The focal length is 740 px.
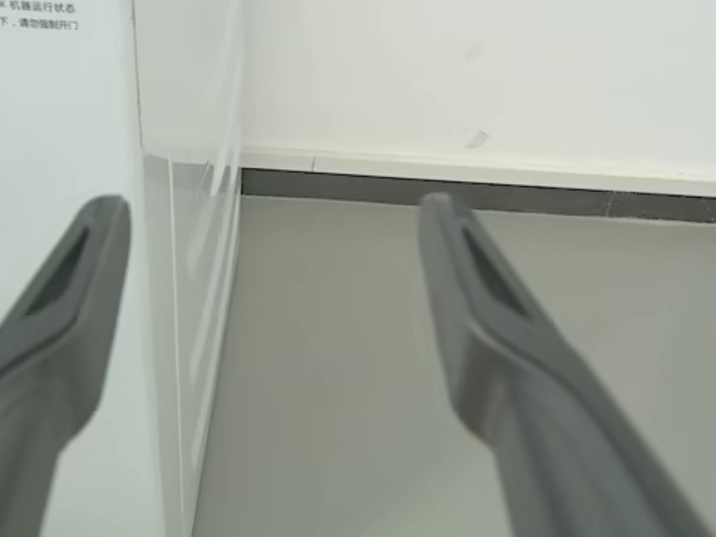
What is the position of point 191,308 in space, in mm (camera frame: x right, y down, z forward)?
(-110, 26, 479)

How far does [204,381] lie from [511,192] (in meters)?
0.554

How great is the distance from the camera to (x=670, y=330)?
0.896 m

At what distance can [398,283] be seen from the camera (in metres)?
0.914

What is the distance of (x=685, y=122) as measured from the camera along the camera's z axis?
38.18 inches

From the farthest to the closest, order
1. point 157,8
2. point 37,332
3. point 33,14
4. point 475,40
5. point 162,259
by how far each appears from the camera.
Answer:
1. point 475,40
2. point 162,259
3. point 157,8
4. point 33,14
5. point 37,332

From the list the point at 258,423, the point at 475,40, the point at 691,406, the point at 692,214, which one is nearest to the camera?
the point at 258,423

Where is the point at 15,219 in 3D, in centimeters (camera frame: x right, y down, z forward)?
(-14.9, -2.1, 30.5)

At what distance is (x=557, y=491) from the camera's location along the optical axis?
76mm

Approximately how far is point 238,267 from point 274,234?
82 millimetres

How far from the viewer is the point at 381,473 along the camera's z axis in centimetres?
70.7

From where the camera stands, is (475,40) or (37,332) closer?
(37,332)

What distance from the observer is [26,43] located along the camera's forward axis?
25.4 centimetres

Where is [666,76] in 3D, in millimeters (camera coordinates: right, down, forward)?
(376, -238, 931)

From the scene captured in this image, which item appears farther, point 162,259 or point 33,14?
point 162,259

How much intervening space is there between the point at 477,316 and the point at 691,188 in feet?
3.362

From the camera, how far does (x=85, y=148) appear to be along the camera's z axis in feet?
0.932

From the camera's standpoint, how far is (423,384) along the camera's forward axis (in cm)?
79.7

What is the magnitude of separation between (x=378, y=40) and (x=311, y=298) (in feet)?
1.070

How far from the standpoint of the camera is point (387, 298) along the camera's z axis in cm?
89.1

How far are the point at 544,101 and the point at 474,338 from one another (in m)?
0.913

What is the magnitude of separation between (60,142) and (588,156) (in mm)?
836
